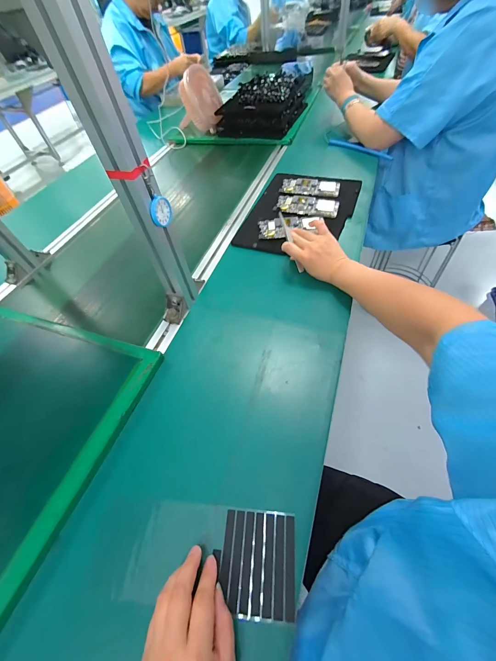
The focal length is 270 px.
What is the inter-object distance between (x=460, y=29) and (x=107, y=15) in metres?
1.21

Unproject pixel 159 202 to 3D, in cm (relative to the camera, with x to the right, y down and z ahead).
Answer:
(-12.5, -17.9, 37.8)

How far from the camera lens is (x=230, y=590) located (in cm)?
29.0

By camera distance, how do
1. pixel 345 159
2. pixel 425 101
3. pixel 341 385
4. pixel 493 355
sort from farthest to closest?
pixel 341 385 → pixel 345 159 → pixel 425 101 → pixel 493 355

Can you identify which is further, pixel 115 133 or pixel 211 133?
pixel 211 133

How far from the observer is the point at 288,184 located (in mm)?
730

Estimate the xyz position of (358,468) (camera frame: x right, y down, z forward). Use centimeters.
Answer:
(46.2, 57.5, 112.3)

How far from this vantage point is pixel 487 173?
0.75 metres

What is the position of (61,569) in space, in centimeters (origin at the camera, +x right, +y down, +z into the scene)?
(-21.5, 27.6, 31.2)

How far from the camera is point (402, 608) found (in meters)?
0.21

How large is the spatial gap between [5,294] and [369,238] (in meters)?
1.11

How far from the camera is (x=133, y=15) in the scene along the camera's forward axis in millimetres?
1045

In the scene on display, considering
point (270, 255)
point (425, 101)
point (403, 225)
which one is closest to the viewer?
point (270, 255)

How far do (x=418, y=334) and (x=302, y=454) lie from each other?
221mm

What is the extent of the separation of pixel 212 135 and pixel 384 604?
1213mm

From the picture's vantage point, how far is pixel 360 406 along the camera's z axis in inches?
45.34

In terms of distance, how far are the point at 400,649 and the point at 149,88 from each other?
1680 millimetres

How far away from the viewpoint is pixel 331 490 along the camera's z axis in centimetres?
50.7

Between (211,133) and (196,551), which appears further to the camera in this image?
(211,133)

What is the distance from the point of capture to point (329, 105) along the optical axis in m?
1.02

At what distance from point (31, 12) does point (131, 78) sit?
1.24m

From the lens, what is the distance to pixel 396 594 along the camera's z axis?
0.22 meters

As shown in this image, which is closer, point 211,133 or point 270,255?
point 270,255
